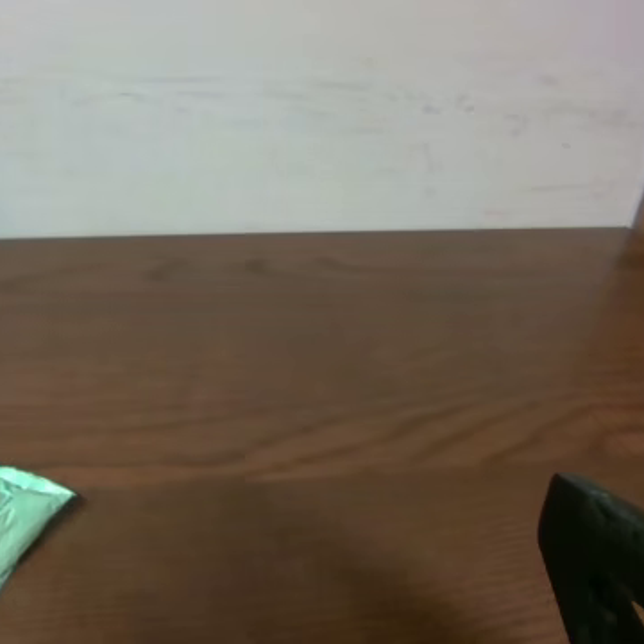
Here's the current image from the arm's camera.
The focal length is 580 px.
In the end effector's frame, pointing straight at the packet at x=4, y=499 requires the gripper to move down.
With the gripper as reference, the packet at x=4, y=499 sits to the left.
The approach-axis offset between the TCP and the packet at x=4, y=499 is 5.4 inches.
